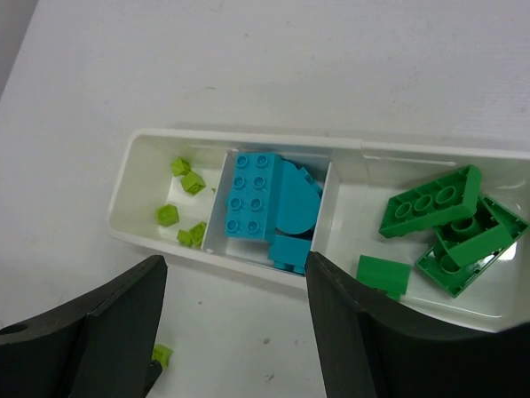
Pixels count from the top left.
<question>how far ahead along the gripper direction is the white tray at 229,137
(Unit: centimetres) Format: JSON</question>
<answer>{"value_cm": 13.2}</answer>
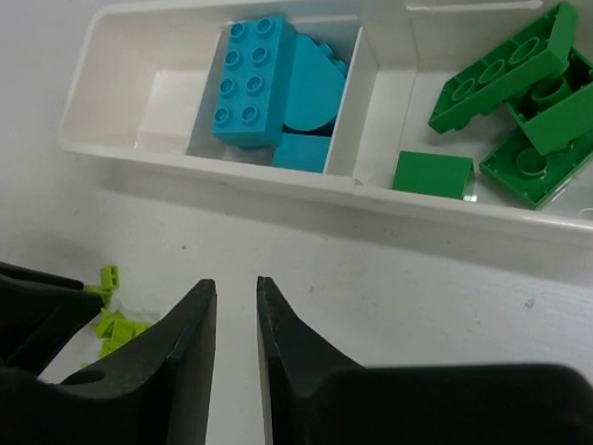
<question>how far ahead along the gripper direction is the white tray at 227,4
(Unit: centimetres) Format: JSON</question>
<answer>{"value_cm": 16.9}</answer>
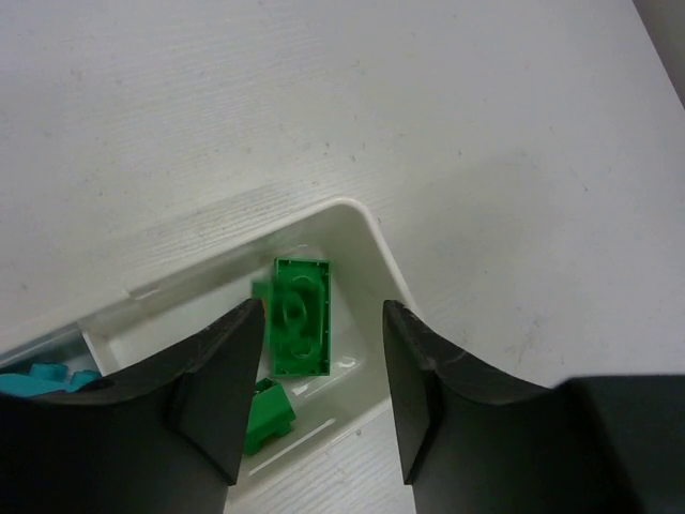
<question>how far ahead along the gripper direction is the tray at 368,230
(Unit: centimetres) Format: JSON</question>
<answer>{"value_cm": 5.8}</answer>
